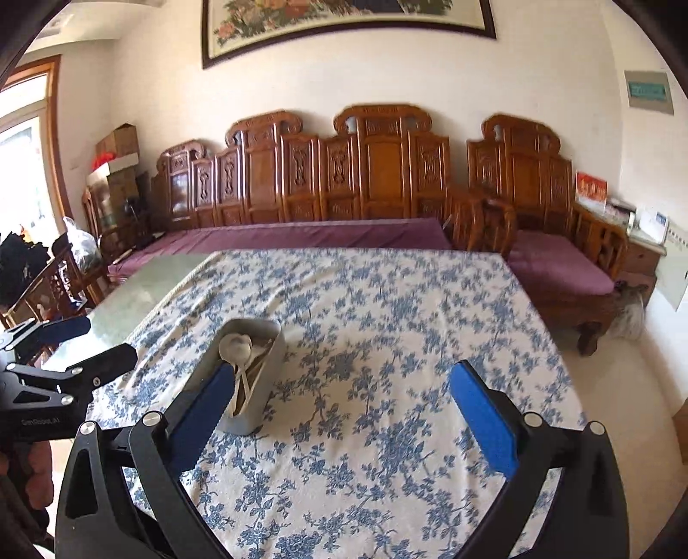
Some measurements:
Between pixel (x=287, y=105) and pixel (x=354, y=455), the one that lies farther from the camera is pixel (x=287, y=105).
From the camera's viewpoint, the closer of pixel (x=365, y=326) and pixel (x=532, y=125) is pixel (x=365, y=326).
The vector from pixel (x=365, y=326) to pixel (x=354, y=455) has a length of 26.5 centimeters.
Between pixel (x=172, y=337) and pixel (x=443, y=209), the one that lies farther from the camera is pixel (x=443, y=209).
Measured from the camera, pixel (x=477, y=155) is 114.4 centimeters away.
Measured point to point, pixel (x=172, y=337) and pixel (x=287, y=105) are 139.1 centimeters apart.
Going straight from pixel (x=443, y=209) to pixel (x=532, y=125) covers 78.0 centimeters.
